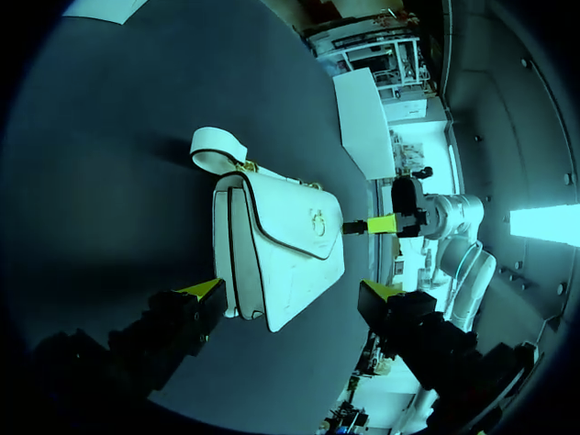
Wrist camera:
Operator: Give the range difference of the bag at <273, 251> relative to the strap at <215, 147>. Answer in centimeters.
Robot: ~3.0 centimetres.
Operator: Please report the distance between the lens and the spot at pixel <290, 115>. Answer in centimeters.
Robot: ~30.8 centimetres.
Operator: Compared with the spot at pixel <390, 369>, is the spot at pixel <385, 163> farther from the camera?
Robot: No.
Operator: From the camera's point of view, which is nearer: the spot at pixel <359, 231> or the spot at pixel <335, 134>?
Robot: The spot at pixel <359, 231>.
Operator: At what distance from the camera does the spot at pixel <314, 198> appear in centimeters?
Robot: ~24.4 centimetres.
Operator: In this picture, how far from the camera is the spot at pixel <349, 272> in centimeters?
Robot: ~54.1 centimetres.
